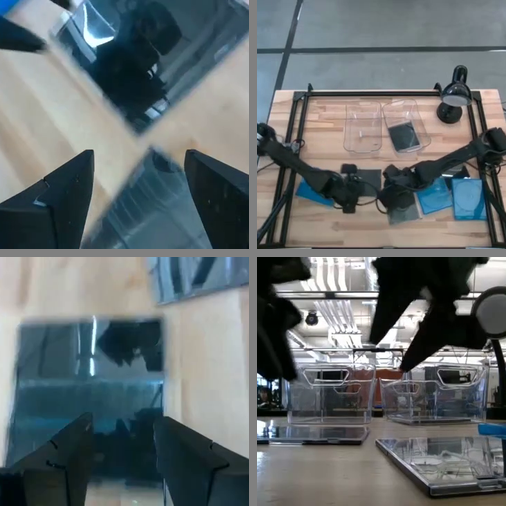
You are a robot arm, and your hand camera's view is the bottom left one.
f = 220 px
The lateral move that lines the hand up with the dark case seen at (88, 381) is 0.024 metres to the left.
The gripper's remaining advance to be level with the dark case seen at (88, 381) is 0.078 metres.
